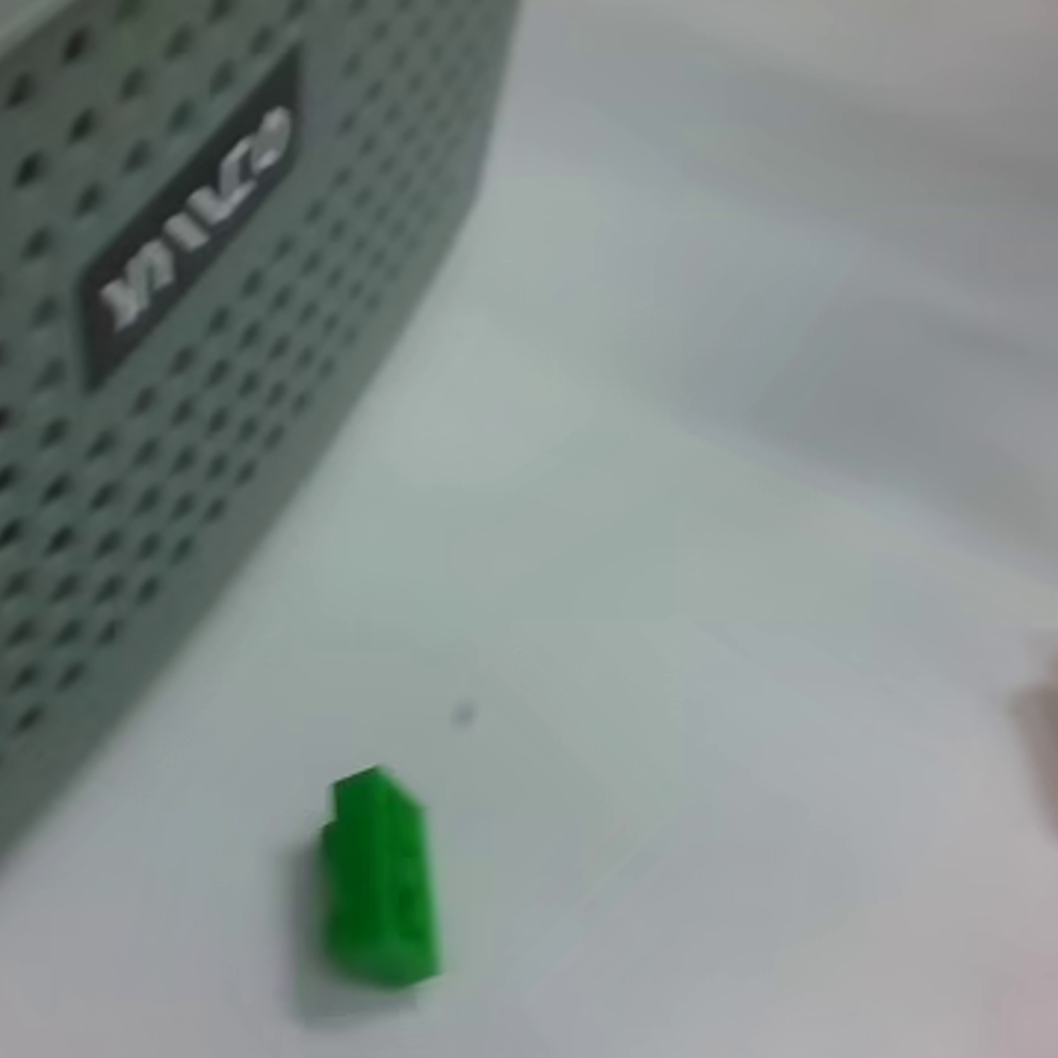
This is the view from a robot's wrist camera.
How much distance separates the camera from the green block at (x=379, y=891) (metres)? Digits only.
0.280
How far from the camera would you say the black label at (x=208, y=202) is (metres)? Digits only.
0.243
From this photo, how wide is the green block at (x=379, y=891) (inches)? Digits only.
0.7
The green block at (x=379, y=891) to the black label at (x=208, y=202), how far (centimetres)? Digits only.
10.9
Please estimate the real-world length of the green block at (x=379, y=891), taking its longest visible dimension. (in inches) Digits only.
1.3
